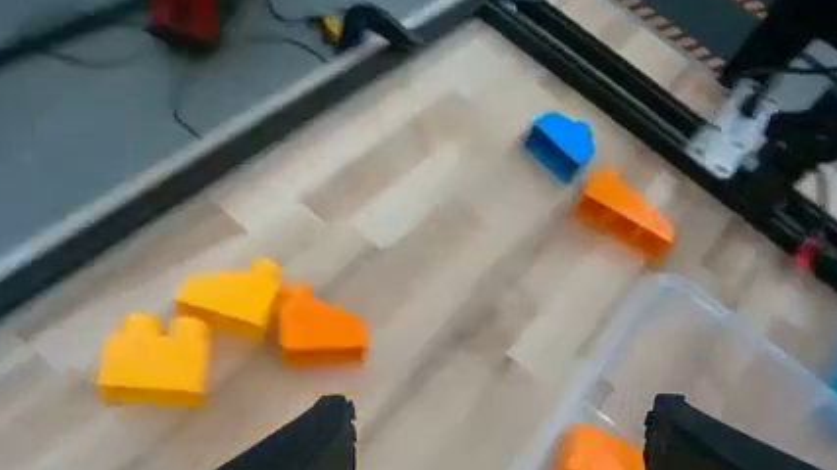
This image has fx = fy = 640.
open gripper how much for the small yellow block at [153, 363]?
Answer:
Roughly 6.6 cm
Quick one: is the blue block at [559, 138] under 20 cm wide?
Answer:
Yep
